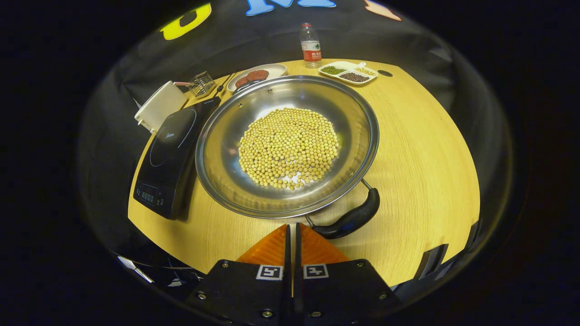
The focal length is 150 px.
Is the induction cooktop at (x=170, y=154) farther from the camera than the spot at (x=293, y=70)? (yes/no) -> No
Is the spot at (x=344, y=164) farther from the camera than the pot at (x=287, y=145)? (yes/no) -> No
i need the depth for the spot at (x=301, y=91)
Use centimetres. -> Close to 23.5 cm.
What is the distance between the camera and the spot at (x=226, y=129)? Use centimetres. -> Looks like 23.3 cm.
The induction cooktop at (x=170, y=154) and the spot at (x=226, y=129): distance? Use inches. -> ~6.3 in
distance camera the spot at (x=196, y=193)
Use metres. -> Its depth is about 0.236 m.
